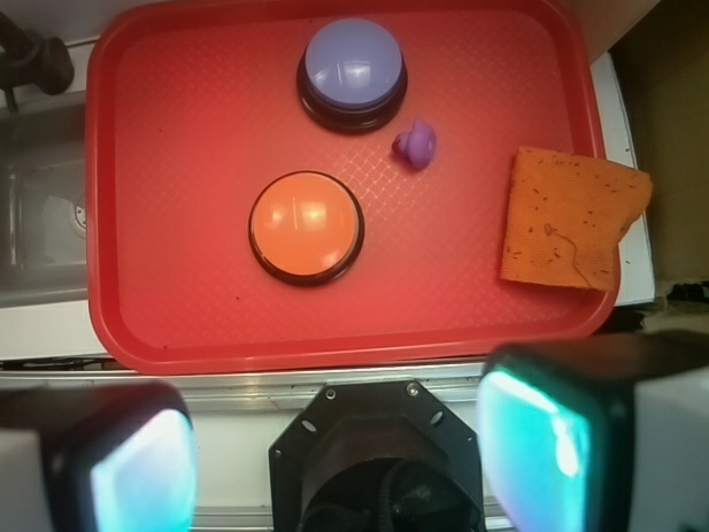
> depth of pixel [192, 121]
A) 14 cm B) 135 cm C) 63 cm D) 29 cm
D)
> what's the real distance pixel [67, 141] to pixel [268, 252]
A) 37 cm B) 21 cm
B)
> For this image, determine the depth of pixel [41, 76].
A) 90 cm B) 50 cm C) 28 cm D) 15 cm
C)
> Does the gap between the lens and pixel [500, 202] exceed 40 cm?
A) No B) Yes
A)
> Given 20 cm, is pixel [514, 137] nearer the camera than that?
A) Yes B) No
B)
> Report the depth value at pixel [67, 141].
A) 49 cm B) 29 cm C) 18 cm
B)
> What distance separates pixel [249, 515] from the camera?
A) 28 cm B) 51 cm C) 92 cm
A)
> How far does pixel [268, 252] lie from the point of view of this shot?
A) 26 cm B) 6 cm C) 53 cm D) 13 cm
A)
